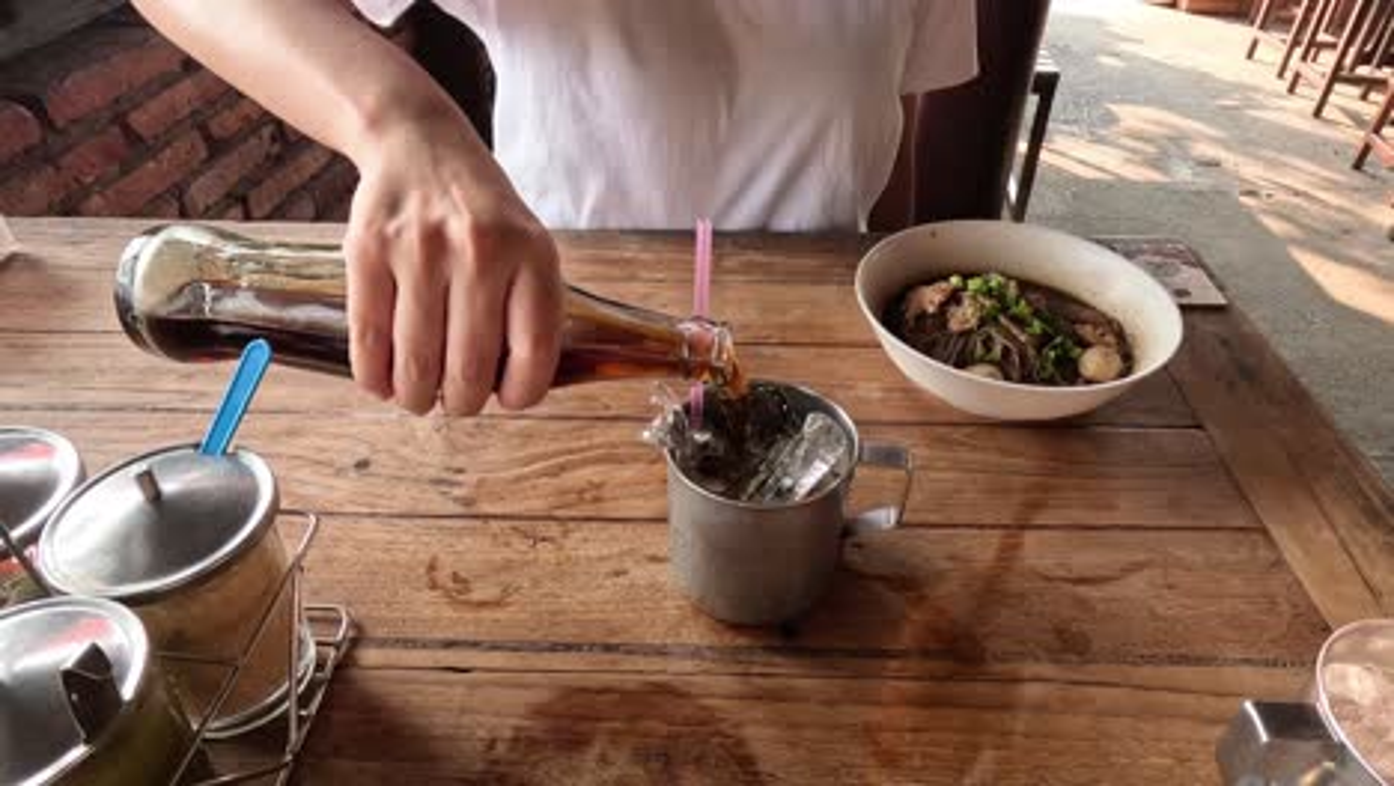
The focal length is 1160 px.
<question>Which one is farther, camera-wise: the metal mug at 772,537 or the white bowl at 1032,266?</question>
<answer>white bowl</answer>
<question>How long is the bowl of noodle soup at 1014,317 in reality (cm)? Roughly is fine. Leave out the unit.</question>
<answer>16</answer>
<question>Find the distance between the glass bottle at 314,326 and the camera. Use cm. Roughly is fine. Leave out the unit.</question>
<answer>41</answer>
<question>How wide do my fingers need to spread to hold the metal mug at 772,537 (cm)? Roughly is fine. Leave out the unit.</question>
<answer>7</answer>
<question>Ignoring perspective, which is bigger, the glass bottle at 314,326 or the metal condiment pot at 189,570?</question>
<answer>glass bottle</answer>
